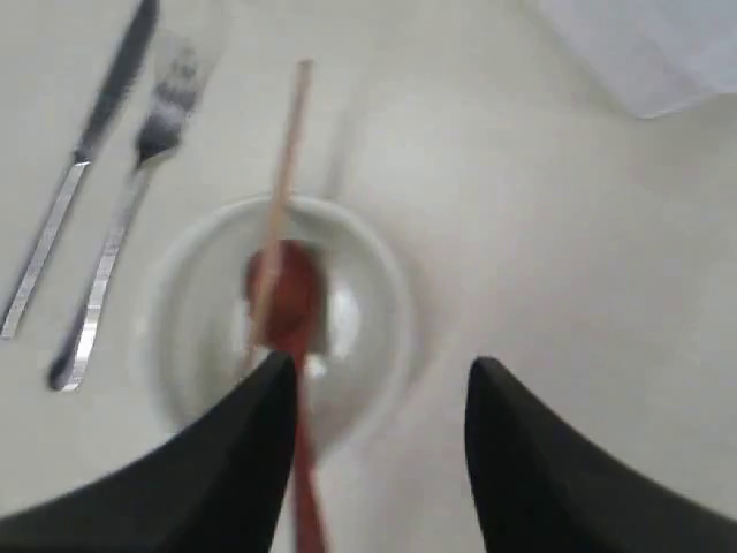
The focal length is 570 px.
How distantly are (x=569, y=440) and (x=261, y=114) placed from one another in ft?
0.865

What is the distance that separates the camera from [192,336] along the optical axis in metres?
0.296

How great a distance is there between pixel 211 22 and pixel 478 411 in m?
0.283

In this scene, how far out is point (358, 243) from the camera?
0.278 meters

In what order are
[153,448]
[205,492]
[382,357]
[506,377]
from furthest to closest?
[153,448] > [382,357] > [506,377] > [205,492]

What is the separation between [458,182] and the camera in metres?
0.293

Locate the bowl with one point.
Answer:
(380,264)

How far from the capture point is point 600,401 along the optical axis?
0.284 metres

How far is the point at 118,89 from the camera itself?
1.068ft

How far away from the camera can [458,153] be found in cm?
29.2

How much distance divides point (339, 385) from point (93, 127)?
0.664 ft

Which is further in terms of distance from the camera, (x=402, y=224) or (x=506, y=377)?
(x=402, y=224)

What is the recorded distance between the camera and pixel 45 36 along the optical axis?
1.097 feet

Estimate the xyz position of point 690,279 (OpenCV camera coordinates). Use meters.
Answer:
(0.155, 0.012, 0.276)

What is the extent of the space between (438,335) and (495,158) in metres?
0.096

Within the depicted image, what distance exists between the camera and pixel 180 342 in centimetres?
28.8

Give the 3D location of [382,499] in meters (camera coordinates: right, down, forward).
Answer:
(0.008, 0.129, 0.299)

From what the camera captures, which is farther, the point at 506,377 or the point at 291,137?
the point at 291,137
